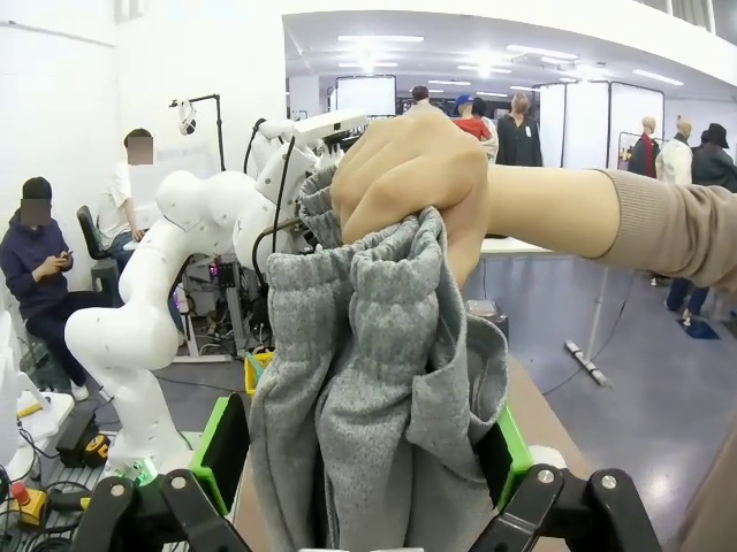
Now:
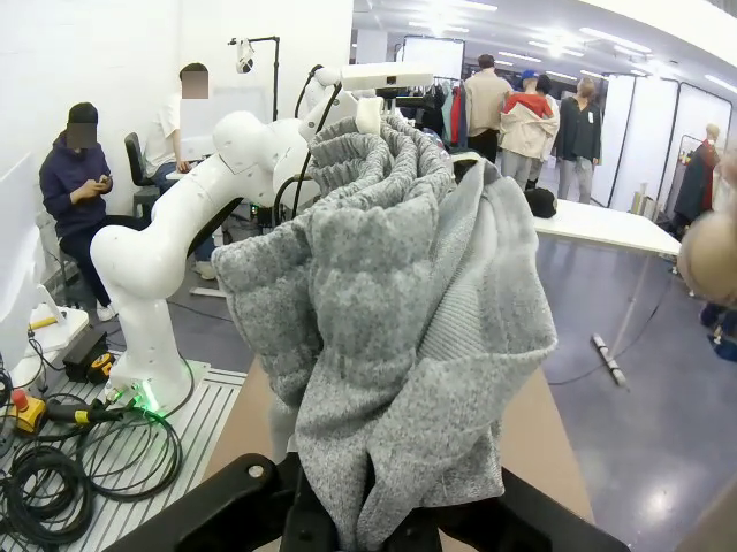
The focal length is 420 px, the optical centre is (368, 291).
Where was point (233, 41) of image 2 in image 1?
[174, 103]
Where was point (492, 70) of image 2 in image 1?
[426, 101]
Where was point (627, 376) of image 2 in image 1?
[606, 375]
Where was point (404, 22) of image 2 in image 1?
[334, 64]
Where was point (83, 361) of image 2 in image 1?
[77, 446]
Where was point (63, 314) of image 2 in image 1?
[48, 399]
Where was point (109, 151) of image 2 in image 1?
[64, 226]
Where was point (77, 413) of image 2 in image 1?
[83, 500]
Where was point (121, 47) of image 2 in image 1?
[63, 119]
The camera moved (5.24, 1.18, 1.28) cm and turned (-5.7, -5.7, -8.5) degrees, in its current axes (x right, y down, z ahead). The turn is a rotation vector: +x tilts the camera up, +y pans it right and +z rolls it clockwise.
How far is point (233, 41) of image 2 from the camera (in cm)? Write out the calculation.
In image 1: (174, 103)
Lens distortion: too large to triangulate
Depth ≈ 209.6 cm
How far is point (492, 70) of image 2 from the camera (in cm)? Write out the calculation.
In image 1: (426, 101)
Lens distortion: too large to triangulate
Depth ≈ 351.2 cm
